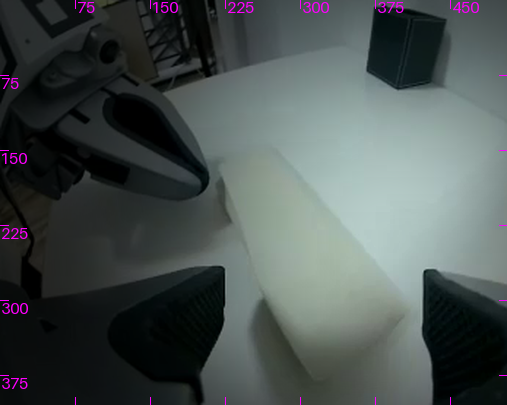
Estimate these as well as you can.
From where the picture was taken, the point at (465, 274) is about 122 mm away.
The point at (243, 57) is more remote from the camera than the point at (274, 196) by 1001 mm.
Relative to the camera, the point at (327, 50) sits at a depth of 421 mm.
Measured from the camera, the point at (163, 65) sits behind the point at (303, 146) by 2223 mm.
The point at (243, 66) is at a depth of 1236 mm.
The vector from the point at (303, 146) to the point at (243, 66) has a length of 1268 mm.
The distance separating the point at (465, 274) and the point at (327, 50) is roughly 518 mm.
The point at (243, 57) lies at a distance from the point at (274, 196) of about 1316 mm.
